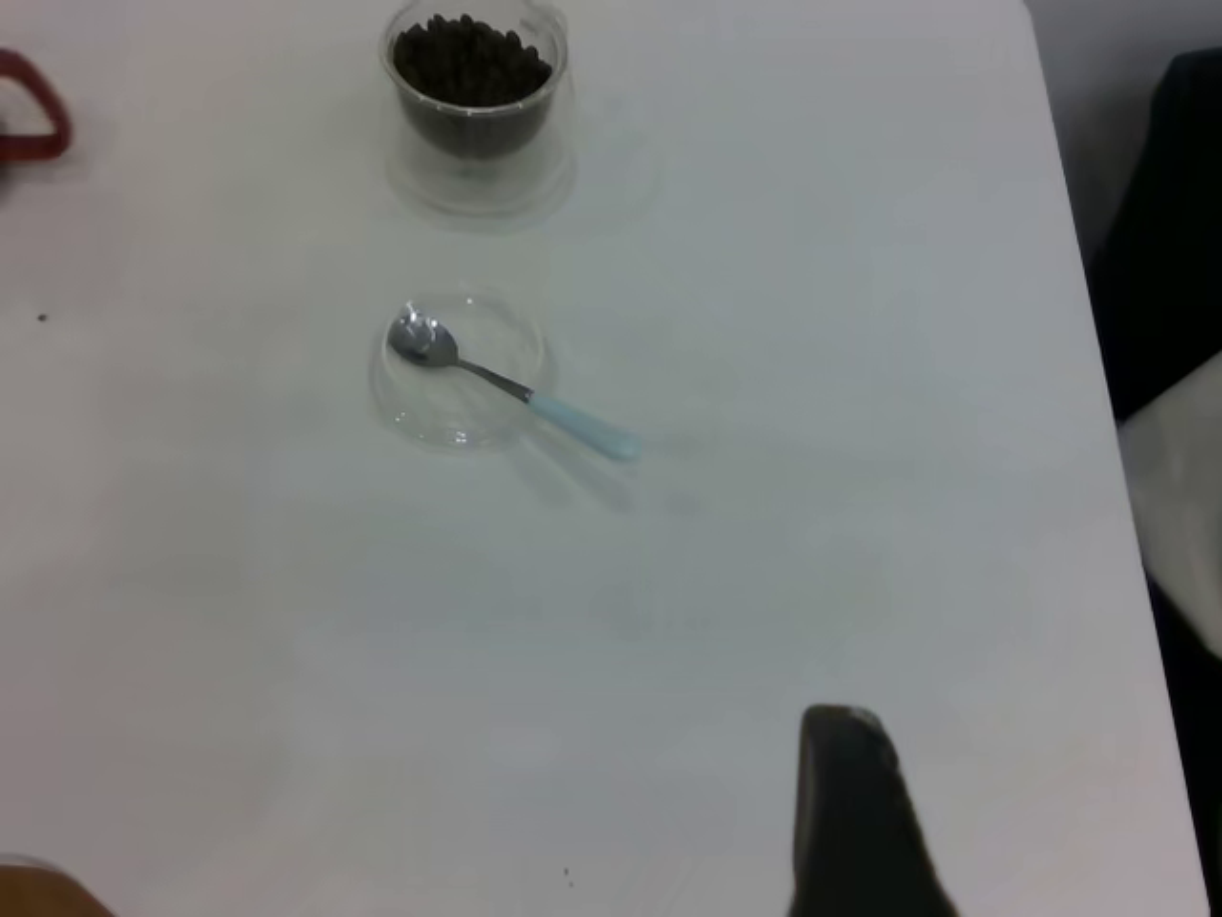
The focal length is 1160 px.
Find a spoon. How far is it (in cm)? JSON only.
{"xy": [417, 335], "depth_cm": 54.9}
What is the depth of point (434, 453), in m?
0.522
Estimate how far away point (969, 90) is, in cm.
67.1
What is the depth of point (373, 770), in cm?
44.8
